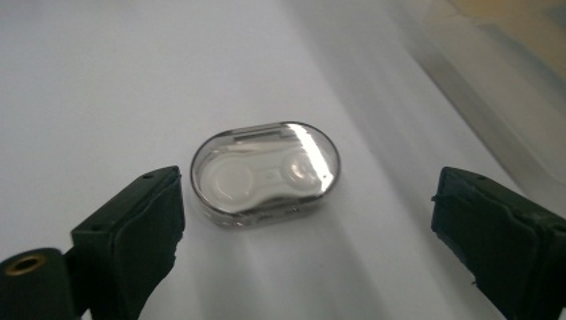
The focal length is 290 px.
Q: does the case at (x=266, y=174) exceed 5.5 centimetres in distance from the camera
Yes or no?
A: yes
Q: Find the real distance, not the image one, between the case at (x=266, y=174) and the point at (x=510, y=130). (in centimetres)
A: roughly 14.1 centimetres
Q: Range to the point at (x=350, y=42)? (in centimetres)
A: 18.7 centimetres, roughly.
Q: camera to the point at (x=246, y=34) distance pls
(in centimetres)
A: Depth: 18.2 centimetres.
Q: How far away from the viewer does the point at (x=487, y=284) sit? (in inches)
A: 2.8 inches or so.
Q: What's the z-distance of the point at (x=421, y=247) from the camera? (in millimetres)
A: The depth is 126 millimetres.
